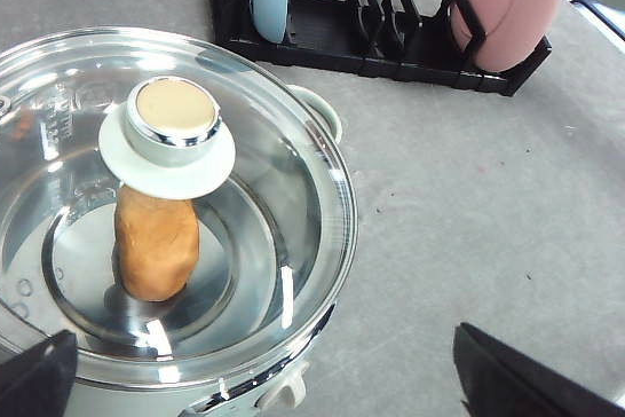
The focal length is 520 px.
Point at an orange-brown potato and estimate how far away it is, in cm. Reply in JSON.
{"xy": [157, 243], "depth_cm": 31.9}
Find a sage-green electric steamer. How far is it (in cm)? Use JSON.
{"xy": [123, 238], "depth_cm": 32.8}
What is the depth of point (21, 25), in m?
0.529
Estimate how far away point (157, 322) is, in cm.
36.4
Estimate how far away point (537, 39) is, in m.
0.586
